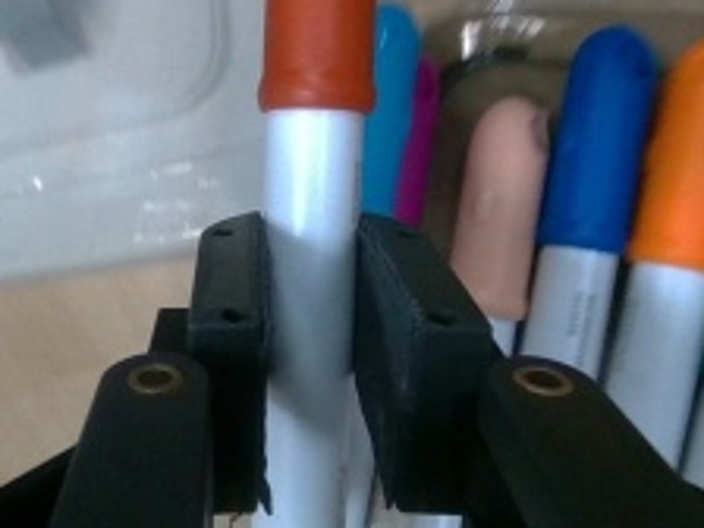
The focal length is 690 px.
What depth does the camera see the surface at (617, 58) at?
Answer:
Close to 14.7 cm.
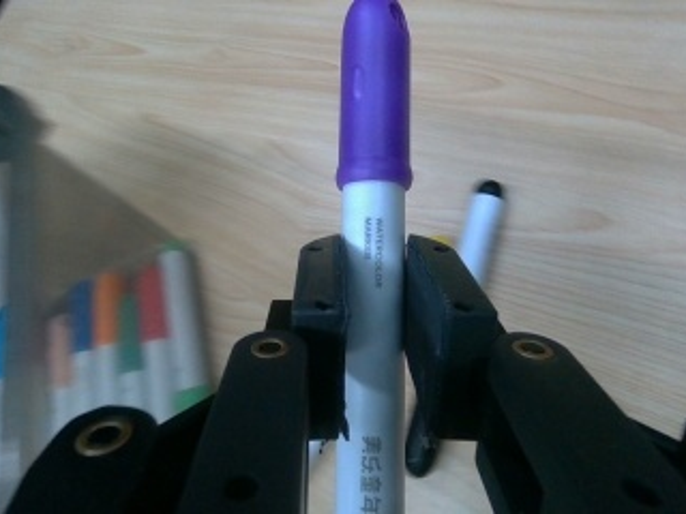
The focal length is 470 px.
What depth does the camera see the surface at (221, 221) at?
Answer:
Close to 28.2 cm.
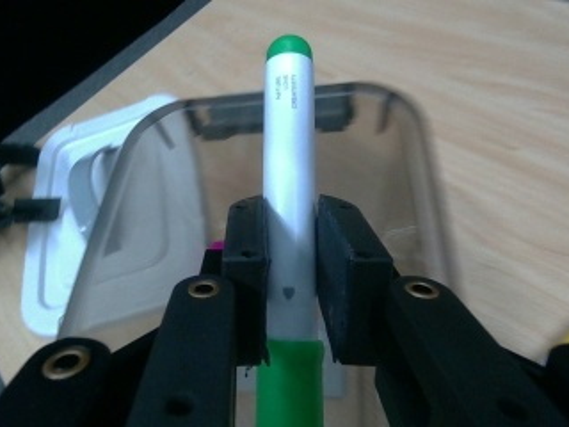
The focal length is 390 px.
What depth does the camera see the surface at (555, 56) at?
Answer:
Close to 36.9 cm.
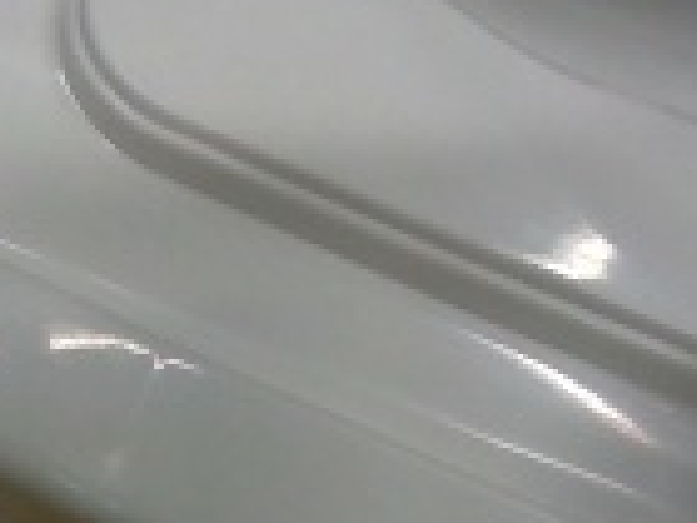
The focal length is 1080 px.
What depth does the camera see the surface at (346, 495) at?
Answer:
Close to 9.4 cm.
